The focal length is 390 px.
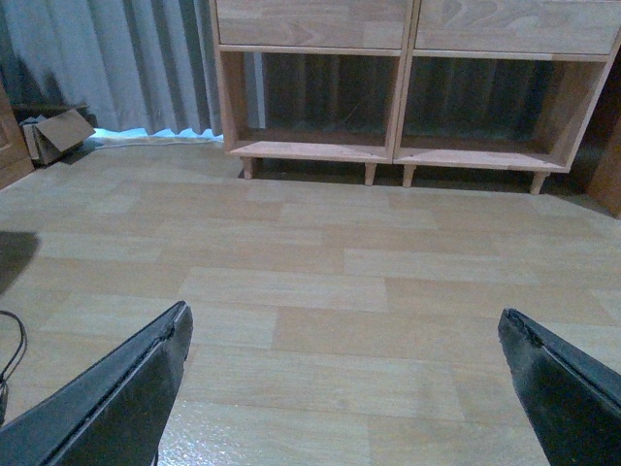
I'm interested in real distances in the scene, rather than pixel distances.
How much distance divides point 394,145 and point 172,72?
101.7cm

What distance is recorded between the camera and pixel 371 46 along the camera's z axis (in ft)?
3.776

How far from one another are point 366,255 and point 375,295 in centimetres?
15.4

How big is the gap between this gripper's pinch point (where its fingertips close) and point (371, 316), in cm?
76.0

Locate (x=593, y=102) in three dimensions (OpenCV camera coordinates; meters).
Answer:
(0.893, -0.429, 1.209)

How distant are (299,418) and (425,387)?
0.232 meters

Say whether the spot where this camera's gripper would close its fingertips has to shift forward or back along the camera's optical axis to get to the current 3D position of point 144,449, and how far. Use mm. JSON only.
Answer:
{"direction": "back", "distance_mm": 21}

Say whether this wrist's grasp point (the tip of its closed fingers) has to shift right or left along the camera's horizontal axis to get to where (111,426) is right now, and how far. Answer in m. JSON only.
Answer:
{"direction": "left", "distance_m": 0.044}

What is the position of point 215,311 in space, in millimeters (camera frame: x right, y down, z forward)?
(-205, 158, 845)

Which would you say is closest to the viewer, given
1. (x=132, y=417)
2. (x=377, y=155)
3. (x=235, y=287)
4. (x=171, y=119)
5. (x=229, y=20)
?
(x=132, y=417)

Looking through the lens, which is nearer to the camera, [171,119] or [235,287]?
[235,287]

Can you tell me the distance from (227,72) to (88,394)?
138.3 cm

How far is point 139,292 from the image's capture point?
887mm

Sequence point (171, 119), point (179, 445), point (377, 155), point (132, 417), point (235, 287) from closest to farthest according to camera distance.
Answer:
point (132, 417)
point (179, 445)
point (235, 287)
point (377, 155)
point (171, 119)

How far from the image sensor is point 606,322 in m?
0.838

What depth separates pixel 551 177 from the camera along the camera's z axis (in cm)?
144.7

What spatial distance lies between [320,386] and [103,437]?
66.5 centimetres

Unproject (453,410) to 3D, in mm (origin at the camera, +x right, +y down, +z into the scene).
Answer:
(243, 290, 650)

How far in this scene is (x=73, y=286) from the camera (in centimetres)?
89.9

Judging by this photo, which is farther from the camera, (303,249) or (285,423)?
(303,249)

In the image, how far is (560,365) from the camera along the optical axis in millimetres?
79

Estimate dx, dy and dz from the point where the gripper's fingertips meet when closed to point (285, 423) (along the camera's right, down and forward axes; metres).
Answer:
(-0.048, 0.280, 0.526)

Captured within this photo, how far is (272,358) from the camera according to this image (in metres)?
0.738

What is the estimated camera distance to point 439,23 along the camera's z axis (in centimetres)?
111.3

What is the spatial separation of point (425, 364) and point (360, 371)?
0.127 metres

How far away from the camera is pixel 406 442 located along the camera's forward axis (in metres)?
0.606

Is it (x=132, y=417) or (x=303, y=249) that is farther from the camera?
(x=303, y=249)
